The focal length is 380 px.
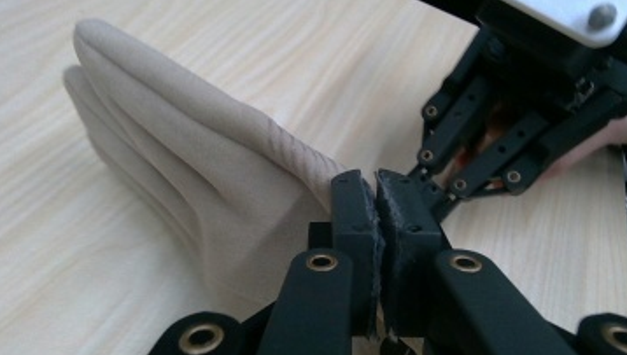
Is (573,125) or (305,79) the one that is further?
(305,79)

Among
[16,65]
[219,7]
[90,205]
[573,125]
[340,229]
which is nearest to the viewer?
[340,229]

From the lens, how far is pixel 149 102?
0.133 metres

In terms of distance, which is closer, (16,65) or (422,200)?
(422,200)

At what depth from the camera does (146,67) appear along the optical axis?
129mm

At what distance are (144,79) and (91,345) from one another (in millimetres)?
105

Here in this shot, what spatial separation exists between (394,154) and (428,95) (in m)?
0.072

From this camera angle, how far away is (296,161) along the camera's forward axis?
11.3cm

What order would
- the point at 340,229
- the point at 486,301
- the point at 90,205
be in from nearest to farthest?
1. the point at 486,301
2. the point at 340,229
3. the point at 90,205

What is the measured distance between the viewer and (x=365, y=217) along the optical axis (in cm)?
8.2

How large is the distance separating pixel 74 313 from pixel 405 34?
0.304 m

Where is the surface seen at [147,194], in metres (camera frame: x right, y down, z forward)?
(-0.080, 0.009, 0.190)

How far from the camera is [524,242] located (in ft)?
0.703

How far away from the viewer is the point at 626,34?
0.450 feet

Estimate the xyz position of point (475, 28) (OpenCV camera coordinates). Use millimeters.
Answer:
(154, -142, 352)

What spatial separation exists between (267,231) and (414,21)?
0.282 meters

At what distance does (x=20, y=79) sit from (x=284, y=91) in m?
0.151

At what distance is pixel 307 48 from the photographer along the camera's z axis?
0.960 ft

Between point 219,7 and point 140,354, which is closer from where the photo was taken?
point 140,354

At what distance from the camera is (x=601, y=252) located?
21.8 centimetres

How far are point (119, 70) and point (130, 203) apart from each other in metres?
0.078

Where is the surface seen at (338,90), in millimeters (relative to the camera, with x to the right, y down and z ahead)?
(18, -62, 269)

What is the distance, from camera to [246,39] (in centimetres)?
28.6
